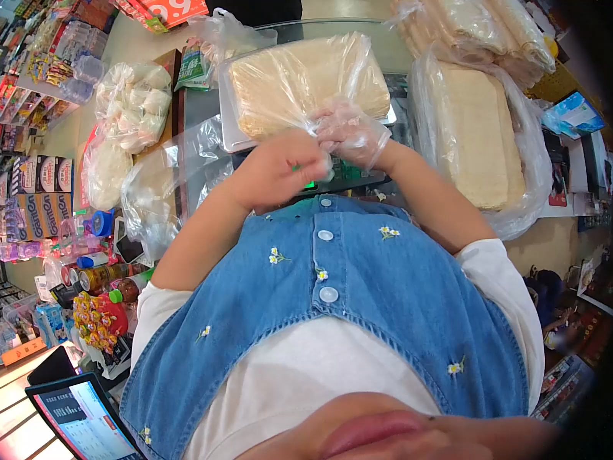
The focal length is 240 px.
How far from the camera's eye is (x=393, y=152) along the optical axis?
0.307 meters

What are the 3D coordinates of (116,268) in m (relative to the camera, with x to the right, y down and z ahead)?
(-0.575, 0.125, 0.540)

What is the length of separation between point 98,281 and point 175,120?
51.3 cm

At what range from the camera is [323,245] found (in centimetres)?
25.6

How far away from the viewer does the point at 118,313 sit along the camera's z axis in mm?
405

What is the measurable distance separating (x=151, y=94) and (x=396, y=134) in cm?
65.8

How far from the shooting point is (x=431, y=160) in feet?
1.435

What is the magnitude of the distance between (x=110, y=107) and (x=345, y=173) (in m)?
0.625

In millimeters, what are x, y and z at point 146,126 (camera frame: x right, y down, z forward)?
(-392, -263, 444)

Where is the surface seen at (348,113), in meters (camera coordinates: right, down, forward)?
(0.068, -0.172, 0.316)

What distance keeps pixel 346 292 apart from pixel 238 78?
392mm

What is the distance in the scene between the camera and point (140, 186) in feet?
1.762

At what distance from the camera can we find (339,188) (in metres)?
0.505

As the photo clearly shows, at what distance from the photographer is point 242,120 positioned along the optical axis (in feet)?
1.242

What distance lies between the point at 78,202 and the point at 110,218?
12.74 inches

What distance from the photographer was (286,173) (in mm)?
256

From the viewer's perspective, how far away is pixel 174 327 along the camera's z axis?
0.195m
